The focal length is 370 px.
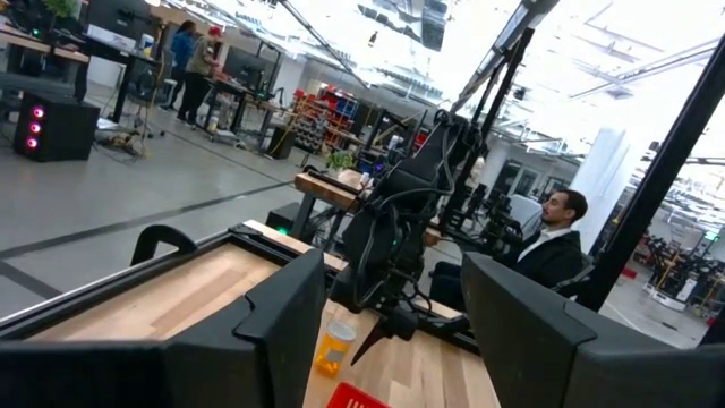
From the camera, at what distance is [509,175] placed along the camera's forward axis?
16.154ft

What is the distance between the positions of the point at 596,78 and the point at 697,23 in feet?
3.326

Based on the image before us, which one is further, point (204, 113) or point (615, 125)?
point (204, 113)

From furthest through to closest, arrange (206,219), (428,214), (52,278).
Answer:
(206,219), (52,278), (428,214)

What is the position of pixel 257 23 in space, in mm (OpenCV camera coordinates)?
(-1539, -2640, 5232)

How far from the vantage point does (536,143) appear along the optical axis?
479.4 cm

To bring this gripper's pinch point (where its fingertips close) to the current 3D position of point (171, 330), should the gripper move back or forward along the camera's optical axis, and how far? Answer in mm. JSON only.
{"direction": "forward", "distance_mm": 381}

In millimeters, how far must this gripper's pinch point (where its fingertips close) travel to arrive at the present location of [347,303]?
373

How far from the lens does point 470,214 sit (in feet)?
7.554

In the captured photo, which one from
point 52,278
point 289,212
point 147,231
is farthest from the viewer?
point 289,212

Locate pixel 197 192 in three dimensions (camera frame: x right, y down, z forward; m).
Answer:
(-1.683, -0.152, 3.681)

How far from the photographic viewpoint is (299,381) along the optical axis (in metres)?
0.083

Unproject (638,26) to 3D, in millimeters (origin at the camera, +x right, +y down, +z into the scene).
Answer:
(2764, -1825, 3668)

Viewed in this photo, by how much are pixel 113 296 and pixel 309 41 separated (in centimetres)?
532.6

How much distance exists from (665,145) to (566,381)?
0.794m

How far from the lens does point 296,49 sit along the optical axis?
5268 mm

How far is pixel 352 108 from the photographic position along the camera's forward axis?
16.794ft

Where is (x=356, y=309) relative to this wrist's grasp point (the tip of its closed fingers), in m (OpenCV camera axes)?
(-0.021, 0.112, 0.360)

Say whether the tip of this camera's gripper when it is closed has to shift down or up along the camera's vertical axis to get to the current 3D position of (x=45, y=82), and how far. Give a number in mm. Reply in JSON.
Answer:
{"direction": "up", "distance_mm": 1159}

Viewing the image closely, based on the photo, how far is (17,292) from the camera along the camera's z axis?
1641 mm

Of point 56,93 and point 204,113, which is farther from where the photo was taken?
point 204,113

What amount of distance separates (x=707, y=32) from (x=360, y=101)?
12.076ft

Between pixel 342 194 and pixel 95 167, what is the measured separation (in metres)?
2.793

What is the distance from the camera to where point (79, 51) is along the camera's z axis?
10.795 feet

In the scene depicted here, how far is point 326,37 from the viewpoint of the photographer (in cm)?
512.1

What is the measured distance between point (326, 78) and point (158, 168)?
2650mm
